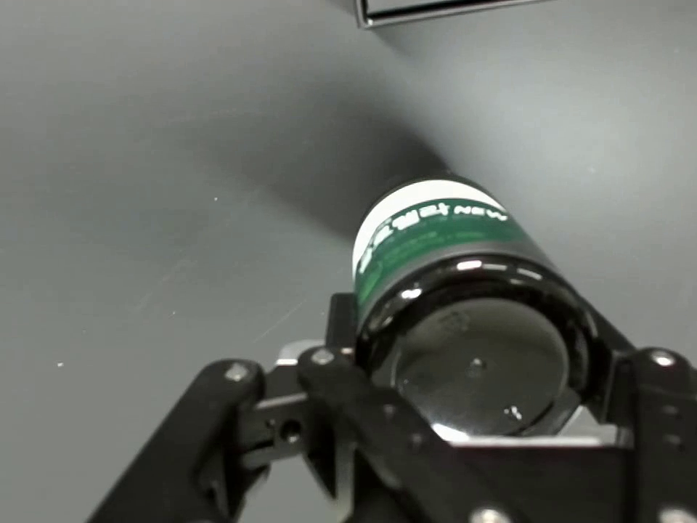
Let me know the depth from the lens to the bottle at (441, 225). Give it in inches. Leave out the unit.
6
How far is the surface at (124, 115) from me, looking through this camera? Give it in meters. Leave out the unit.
0.24
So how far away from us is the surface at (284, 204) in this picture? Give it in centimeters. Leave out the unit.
26
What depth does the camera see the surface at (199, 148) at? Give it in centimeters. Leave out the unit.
25
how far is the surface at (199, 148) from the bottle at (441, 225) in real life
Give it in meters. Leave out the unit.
0.14
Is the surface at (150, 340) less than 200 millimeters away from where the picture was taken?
No
